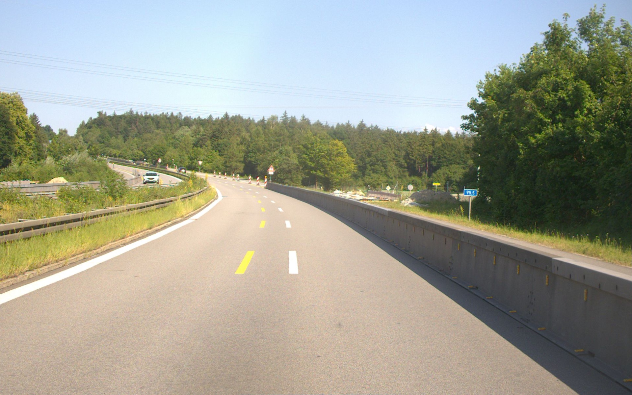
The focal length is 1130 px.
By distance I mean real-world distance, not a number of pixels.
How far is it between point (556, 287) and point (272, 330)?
2848mm

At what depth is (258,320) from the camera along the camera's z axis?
12.2m

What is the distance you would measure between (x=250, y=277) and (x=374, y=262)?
12.7 feet

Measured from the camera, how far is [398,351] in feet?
32.8

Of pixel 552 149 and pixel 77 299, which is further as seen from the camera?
pixel 552 149

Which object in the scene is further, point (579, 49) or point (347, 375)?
point (579, 49)

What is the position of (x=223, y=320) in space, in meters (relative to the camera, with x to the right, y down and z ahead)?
(-0.98, 1.36, 12.24)

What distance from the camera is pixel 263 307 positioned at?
1359 cm

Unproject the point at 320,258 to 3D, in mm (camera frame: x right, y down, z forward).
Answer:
(133, 1240, 21808)

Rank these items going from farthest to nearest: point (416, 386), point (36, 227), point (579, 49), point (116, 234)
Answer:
point (579, 49), point (116, 234), point (36, 227), point (416, 386)

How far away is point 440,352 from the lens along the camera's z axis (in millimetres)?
9953

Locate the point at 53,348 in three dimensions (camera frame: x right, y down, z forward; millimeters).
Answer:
(-2344, 1382, 10147)

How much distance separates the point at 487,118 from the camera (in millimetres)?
69225

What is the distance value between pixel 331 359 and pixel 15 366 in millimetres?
2618

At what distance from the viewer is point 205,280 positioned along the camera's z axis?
55.4ft

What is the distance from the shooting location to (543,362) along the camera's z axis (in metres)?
9.43

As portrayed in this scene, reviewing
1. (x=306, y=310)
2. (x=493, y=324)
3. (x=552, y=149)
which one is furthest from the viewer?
(x=552, y=149)

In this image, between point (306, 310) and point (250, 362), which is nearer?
point (250, 362)

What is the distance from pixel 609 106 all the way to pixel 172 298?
2898 cm

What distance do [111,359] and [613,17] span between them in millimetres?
44133

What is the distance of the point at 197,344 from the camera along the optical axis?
34.1ft

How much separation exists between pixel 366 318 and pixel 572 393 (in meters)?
4.50

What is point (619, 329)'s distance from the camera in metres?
8.98
